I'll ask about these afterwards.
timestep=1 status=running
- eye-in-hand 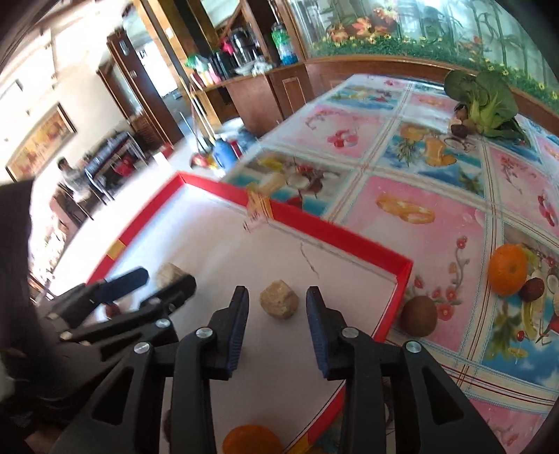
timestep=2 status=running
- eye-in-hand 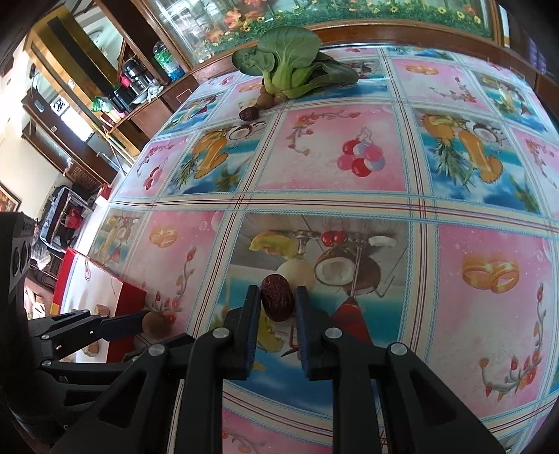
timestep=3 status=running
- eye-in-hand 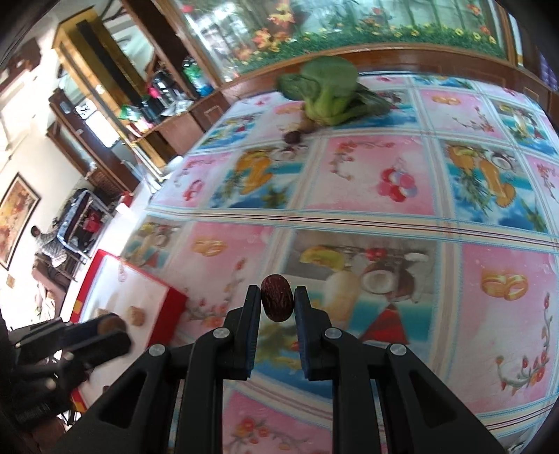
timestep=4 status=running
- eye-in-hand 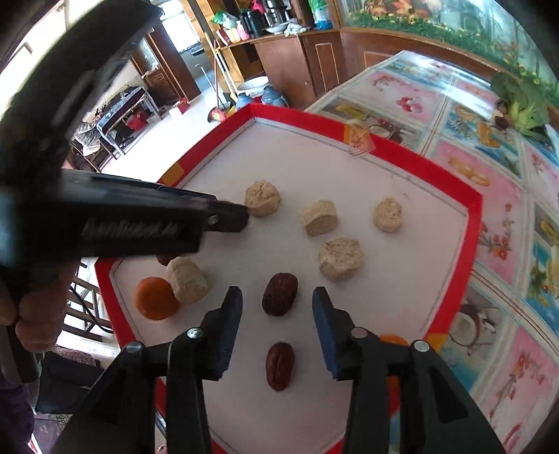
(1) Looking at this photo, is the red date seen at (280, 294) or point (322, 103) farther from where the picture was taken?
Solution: Point (322, 103).
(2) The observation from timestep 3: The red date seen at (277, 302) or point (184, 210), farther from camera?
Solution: Point (184, 210).
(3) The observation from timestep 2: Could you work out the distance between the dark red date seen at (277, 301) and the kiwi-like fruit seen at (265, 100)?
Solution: Approx. 23.7 centimeters.
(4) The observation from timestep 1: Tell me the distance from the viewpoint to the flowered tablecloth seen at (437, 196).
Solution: Approx. 14.7 centimeters.
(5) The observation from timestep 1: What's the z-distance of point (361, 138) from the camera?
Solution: Approx. 22.6 centimeters.
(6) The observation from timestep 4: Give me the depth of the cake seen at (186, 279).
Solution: Approx. 12.7 centimeters.
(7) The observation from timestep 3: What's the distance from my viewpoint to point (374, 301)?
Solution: Approx. 12.7 centimeters.
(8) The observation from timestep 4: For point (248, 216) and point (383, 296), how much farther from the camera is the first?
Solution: Approx. 3.5 centimeters.
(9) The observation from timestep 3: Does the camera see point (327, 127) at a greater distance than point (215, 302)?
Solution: Yes.
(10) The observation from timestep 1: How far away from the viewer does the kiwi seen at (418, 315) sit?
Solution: Approx. 8.8 centimeters.
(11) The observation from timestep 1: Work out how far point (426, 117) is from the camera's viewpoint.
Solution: Approx. 22.3 centimeters.
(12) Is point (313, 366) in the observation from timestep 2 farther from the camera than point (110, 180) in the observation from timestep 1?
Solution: No.
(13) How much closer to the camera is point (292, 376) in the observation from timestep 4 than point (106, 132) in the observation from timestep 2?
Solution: 113.8 centimeters.
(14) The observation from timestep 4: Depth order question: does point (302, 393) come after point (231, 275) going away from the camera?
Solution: No.
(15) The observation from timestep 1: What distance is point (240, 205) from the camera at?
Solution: Approx. 18.9 centimeters.
